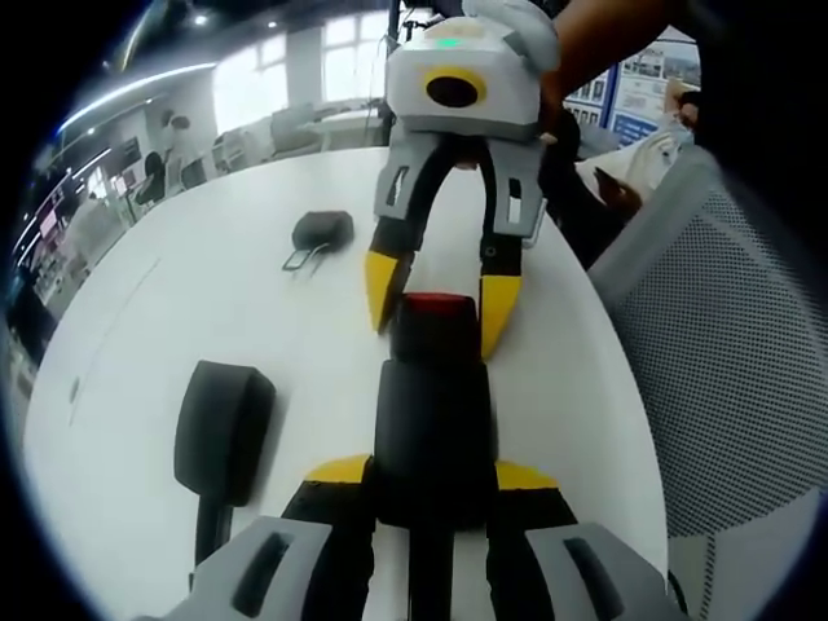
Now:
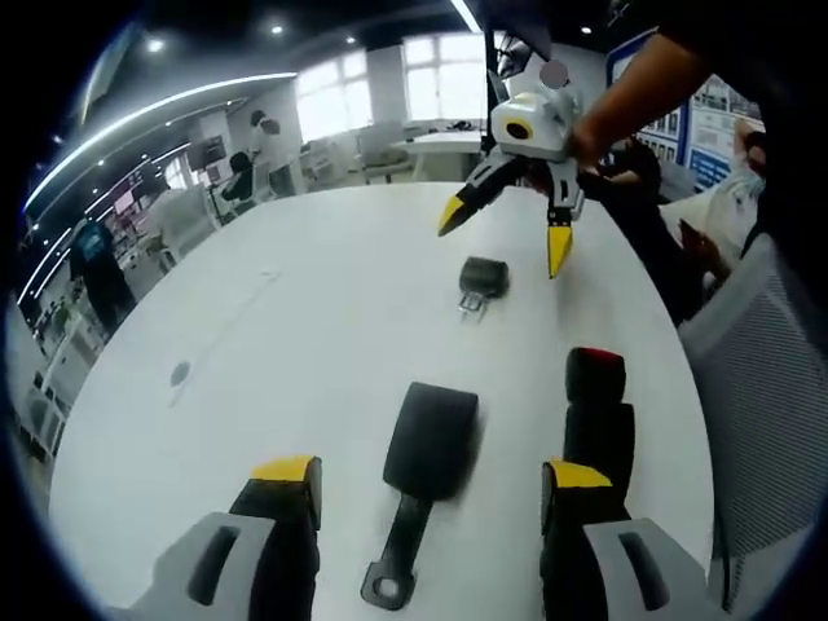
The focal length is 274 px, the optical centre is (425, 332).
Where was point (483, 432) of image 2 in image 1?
[282, 415]
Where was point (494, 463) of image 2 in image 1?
[293, 456]
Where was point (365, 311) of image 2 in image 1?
[202, 290]
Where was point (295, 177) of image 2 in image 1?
[208, 172]
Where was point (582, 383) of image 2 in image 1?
[408, 339]
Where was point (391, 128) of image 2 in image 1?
[303, 111]
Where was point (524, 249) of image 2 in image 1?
hidden
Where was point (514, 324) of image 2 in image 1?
[345, 277]
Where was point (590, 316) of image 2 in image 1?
[452, 258]
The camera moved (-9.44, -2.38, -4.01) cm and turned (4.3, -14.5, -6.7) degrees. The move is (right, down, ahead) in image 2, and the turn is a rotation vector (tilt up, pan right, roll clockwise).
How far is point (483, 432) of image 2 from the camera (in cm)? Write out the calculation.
Same point in image 1: (282, 415)
Lens distortion: too large to triangulate
Estimated depth ≈ 19.1 cm
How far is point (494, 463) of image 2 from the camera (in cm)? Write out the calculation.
Same point in image 1: (293, 456)
Lens distortion: too large to triangulate
Estimated depth ≈ 17.3 cm
